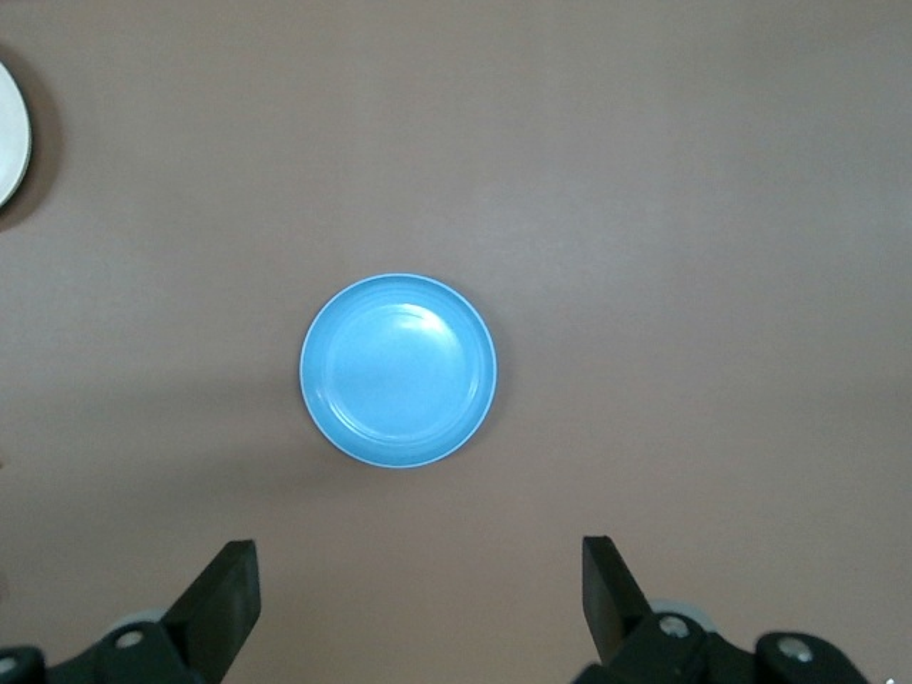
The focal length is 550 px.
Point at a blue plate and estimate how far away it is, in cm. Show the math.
Position in the image: (396, 371)
Edge pixels: (299, 371), (496, 371)
Size in the image = 496 - 299 = 197 px
True size ≈ 19.8 cm
Distance = focal length · true size / size in the image = 550 · 19.8 / 197 = 55.3 cm
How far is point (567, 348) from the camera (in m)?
0.585
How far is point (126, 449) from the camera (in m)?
0.573
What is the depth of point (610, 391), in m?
0.591
